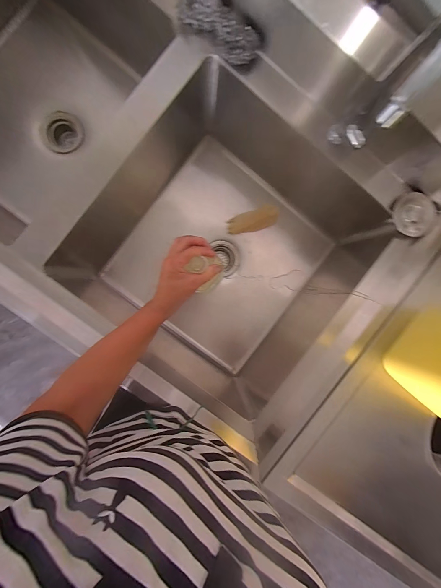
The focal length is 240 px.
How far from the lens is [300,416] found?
48.6cm

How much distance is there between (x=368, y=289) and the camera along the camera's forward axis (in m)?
0.49

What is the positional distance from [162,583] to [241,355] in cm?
60.3

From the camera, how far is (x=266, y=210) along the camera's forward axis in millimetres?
671

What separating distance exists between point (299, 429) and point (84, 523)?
416 mm

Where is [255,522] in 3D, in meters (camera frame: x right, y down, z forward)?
(0.032, 0.214, 0.224)

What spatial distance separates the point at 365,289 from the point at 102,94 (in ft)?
3.30

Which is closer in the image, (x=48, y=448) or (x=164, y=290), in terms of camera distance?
(x=48, y=448)

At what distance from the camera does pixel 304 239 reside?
2.397 ft

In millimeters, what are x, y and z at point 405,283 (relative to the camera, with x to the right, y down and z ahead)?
(377, -22, 487)

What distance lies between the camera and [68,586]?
14.2 centimetres

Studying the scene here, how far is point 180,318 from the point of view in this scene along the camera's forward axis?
764mm

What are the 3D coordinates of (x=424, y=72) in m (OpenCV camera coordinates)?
(0.191, -0.208, 0.225)

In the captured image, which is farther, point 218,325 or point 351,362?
point 218,325

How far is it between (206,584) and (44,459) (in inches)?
6.76

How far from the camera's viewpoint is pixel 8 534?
15.8cm

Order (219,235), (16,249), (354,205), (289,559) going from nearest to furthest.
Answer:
(289,559), (16,249), (354,205), (219,235)

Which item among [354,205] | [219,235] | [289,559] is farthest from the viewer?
[219,235]

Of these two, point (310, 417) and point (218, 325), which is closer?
point (310, 417)

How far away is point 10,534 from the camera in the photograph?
0.16m

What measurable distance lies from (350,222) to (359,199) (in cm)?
6.5

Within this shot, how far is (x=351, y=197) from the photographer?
600 millimetres

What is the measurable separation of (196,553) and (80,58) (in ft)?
4.21
